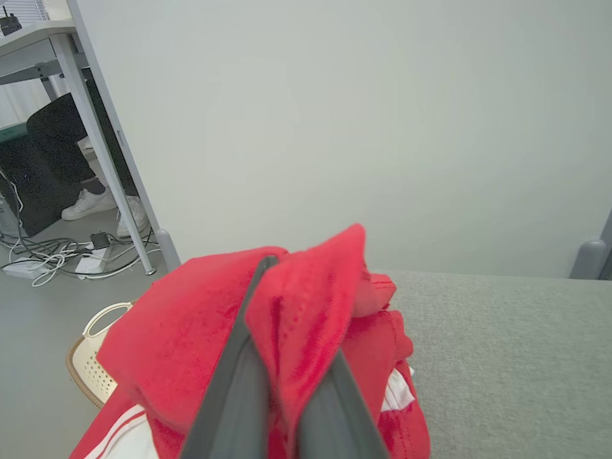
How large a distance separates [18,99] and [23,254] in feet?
6.819

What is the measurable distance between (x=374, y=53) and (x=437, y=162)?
0.723ft

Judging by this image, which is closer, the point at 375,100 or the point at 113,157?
the point at 375,100

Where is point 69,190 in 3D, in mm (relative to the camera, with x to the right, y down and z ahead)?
(-1344, -222, 1691)

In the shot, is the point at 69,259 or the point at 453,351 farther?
the point at 69,259

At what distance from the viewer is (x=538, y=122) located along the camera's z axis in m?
0.522

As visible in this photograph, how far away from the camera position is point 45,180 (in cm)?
160.6

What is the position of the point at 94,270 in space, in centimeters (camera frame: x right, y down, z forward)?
(-86.8, 16.8, 121.4)

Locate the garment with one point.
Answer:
(185,343)

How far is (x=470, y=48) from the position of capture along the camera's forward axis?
495mm

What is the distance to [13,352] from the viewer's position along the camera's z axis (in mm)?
937

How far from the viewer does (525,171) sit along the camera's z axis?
22.18 inches

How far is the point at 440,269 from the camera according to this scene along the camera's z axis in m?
0.698

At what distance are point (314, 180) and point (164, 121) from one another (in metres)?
0.353

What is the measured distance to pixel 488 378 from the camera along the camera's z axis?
235 millimetres

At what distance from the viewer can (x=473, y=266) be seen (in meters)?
0.674

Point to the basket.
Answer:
(93, 369)

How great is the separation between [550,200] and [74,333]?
135.2 centimetres

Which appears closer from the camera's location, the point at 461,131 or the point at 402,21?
the point at 402,21
